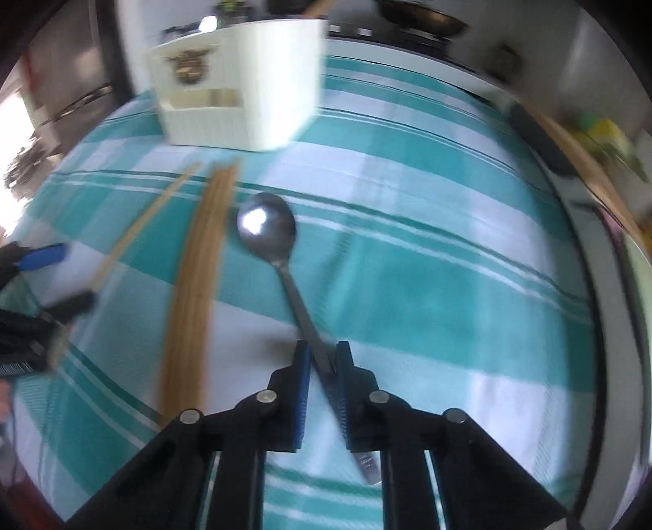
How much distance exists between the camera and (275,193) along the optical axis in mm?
183

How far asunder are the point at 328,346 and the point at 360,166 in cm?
15.8

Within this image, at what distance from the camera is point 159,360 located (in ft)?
0.389

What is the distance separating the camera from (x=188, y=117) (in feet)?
0.599

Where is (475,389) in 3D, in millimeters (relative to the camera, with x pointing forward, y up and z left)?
(120, -65, -93)

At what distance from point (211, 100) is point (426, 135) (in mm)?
242

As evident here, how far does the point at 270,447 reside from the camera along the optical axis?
62 millimetres

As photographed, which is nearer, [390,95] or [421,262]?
[421,262]

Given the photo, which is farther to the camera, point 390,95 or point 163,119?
point 390,95

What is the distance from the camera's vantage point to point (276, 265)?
151 mm

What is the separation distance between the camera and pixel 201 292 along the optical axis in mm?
139

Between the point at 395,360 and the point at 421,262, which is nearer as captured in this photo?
the point at 395,360

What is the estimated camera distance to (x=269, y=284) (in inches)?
5.77

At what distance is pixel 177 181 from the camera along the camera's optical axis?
0.190 m

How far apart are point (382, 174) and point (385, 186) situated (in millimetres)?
17

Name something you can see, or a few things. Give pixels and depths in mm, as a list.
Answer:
- steel spoon [268,228]: 145 mm

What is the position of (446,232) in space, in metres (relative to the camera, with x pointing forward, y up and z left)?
(0.174, 0.038, -0.097)

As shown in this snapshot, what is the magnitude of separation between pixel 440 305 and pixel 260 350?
111 mm
